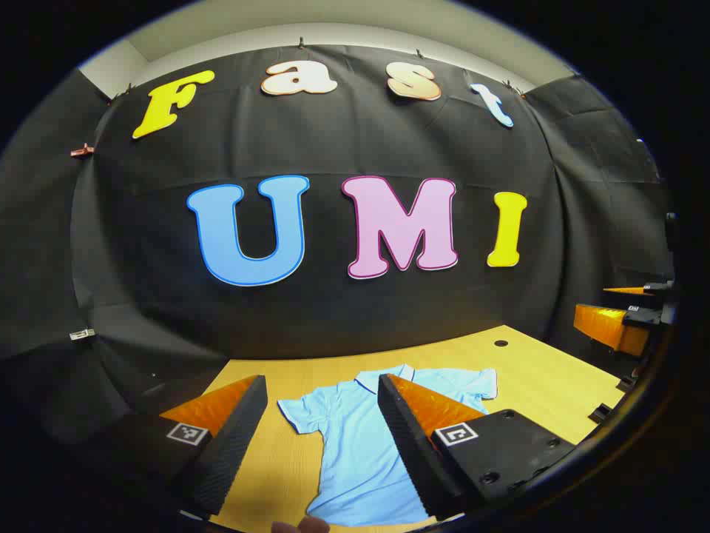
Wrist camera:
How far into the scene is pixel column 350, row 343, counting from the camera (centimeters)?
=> 73.9 cm
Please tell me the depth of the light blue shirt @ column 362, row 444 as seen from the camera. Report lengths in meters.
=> 0.338 m
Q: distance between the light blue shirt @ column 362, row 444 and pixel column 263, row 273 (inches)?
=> 21.0 in
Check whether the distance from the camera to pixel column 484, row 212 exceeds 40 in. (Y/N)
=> N
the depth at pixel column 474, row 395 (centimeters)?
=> 44.9 cm
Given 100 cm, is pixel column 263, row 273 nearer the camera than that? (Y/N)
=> Y
